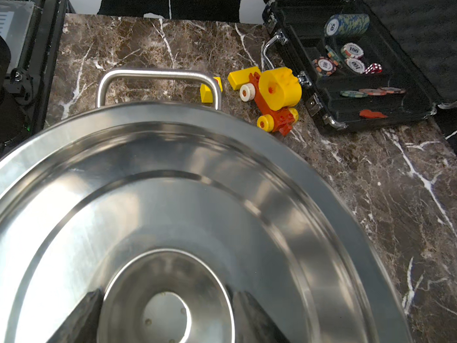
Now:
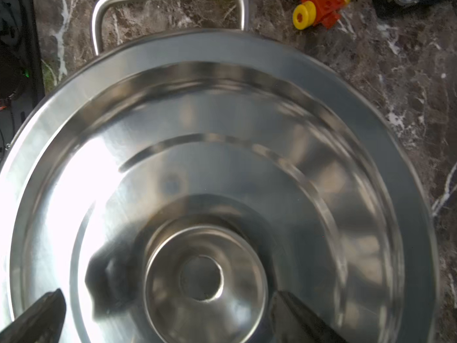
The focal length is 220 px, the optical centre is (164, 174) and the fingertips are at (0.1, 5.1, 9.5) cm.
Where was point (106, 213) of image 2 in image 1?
[69, 238]
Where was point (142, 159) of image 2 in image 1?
[116, 187]
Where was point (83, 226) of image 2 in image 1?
[40, 252]
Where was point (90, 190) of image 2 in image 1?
[55, 215]
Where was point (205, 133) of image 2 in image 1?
[179, 171]
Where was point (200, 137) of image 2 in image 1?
[174, 174]
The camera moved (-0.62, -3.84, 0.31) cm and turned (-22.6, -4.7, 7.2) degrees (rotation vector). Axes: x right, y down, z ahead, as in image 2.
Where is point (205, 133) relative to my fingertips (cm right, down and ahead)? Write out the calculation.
In image 1: (179, 171)
Lens distortion: small
Without the rotation = (179, 171) rotated by (22.6, 4.7, -7.2) degrees = (193, 75)
Parallax in y = 75 - 133 = -58 px
Pixels from centre = 75 - 174 = -99 px
Depth = (focal length · move down - pixels from centre · move ahead) / parallax = (220 · (-3.84) - (-99) · 0.31) / (-58) = (-844.8 - (-30.69)) / (-58) = -814.11 / (-58) = 14.0 cm
Right of the camera ≈ 2.6 cm
Down from the camera ≈ -2.4 cm
Offset = (right, down, depth) - fingertips = (2.6, -2.4, 14.0) - (0.1, 5.1, 9.5) = (2.5, -7.5, 4.5) cm
Between the fingers? no
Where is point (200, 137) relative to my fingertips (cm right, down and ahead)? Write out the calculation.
In image 1: (174, 174)
Lens distortion: small
Without the rotation = (174, 174) rotated by (22.6, 4.7, -7.2) degrees = (188, 80)
Parallax in y = 80 - 137 = -57 px
Pixels from centre = 80 - 174 = -94 px
Depth = (focal length · move down - pixels from centre · move ahead) / parallax = (220 · (-3.84) - (-94) · 0.31) / (-57) = (-844.8 - (-29.14)) / (-57) = -815.66 / (-57) = 14.3 cm
Right of the camera ≈ 2.4 cm
Down from the camera ≈ -2.2 cm
Offset = (right, down, depth) - fingertips = (2.4, -2.2, 14.3) - (0.1, 5.1, 9.5) = (2.3, -7.3, 4.8) cm
Between the fingers? no
